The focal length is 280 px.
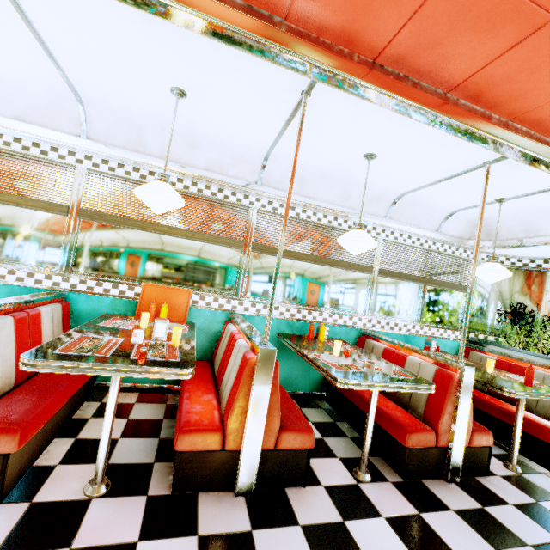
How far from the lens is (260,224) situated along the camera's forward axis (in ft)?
12.0

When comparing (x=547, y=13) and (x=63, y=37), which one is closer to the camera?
(x=547, y=13)

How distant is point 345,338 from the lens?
13.4 ft

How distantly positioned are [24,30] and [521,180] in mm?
4712

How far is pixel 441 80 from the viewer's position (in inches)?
78.9

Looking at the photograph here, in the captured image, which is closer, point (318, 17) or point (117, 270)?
point (318, 17)

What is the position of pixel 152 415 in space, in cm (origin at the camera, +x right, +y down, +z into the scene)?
(-128, 147, 288)

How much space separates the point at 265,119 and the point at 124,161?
1729 millimetres

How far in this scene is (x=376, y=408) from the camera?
2.93 m

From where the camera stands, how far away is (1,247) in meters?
2.95

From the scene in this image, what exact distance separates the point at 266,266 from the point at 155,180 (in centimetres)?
182

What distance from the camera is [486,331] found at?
483 centimetres

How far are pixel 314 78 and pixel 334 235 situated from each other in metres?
2.37

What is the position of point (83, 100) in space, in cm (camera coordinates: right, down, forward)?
(-195, -178, 280)

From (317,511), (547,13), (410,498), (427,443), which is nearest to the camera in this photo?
(547,13)

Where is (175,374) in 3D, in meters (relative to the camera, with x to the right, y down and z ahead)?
(-0.65, 0.65, 1.81)

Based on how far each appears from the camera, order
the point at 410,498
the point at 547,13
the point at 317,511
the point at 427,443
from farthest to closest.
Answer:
1. the point at 427,443
2. the point at 410,498
3. the point at 317,511
4. the point at 547,13

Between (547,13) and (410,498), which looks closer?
(547,13)

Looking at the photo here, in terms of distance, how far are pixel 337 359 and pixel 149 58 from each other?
3.03m

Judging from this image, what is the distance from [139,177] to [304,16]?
7.97ft

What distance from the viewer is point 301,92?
7.17 ft

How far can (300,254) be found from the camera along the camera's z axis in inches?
151

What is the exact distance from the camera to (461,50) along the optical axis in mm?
1749
